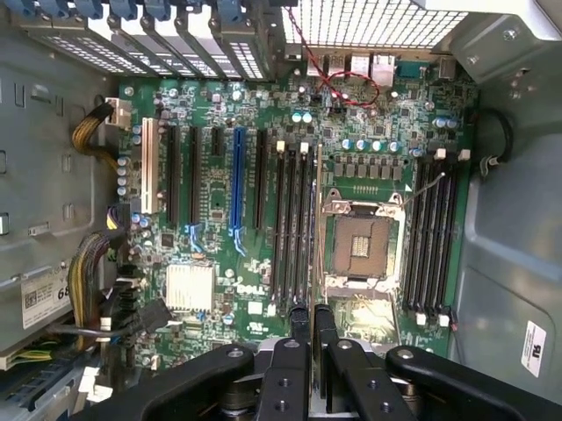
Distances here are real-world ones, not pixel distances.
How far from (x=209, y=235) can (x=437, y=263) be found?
0.701ft

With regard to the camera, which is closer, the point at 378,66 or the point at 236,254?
the point at 378,66

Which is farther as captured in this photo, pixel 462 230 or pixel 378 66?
pixel 462 230

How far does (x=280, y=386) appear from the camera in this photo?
3.26 inches

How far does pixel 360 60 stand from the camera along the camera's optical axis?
27.3 cm

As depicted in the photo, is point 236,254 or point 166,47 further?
point 236,254

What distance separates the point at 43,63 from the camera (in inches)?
9.29

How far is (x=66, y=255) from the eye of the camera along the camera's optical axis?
275mm

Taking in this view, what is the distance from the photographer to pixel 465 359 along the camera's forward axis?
29.1 cm

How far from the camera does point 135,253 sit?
1.073ft

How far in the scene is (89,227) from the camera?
30.1 cm

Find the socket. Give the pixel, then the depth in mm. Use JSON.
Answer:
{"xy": [363, 241], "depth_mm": 319}

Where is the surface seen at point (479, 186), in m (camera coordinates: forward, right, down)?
(0.294, 0.171, -0.024)

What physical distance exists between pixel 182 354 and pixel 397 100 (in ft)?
1.043

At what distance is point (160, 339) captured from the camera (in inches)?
13.62

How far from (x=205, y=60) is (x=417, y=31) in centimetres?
15.1

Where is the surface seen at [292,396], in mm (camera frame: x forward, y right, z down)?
(78, 3, 42)

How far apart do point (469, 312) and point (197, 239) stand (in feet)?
0.819
